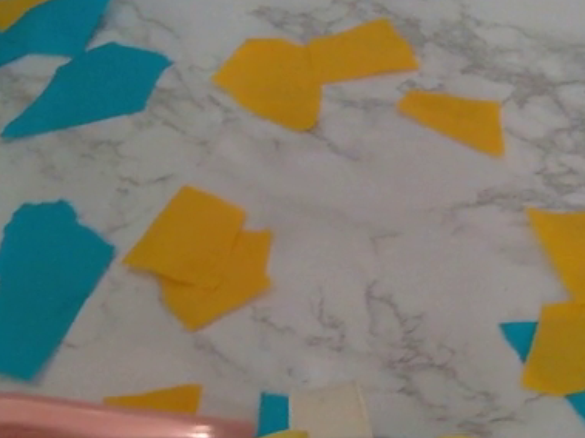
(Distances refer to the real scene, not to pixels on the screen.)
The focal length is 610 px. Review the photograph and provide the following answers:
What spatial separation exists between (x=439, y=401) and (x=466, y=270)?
67 millimetres

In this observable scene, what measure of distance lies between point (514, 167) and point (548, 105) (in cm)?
5.2

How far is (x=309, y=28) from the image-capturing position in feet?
1.291

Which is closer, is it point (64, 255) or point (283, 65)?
point (64, 255)

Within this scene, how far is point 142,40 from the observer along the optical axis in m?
0.403

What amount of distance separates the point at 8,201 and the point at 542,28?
1.085 feet

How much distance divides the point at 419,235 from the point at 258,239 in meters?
0.081

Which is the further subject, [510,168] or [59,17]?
[59,17]

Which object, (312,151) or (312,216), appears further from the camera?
(312,151)

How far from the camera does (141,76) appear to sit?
384 mm

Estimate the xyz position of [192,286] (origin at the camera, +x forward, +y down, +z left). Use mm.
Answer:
(302, 33, 48)

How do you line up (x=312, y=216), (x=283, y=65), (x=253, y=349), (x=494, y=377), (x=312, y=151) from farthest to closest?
(x=283, y=65) → (x=312, y=151) → (x=312, y=216) → (x=253, y=349) → (x=494, y=377)

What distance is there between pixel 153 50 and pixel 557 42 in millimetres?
255

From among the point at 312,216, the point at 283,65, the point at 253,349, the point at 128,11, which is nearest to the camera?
the point at 253,349

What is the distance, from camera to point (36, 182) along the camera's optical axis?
348 millimetres

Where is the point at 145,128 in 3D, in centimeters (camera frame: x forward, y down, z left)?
(36.1, -5.2, 8.3)

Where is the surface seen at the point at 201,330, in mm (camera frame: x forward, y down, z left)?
(289, 52, 42)

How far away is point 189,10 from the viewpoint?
41.5cm

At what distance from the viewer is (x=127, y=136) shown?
36.0cm

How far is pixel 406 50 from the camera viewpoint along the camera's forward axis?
374mm

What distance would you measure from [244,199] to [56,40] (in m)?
0.182

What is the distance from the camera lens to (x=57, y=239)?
0.326m

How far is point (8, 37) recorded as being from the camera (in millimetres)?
415
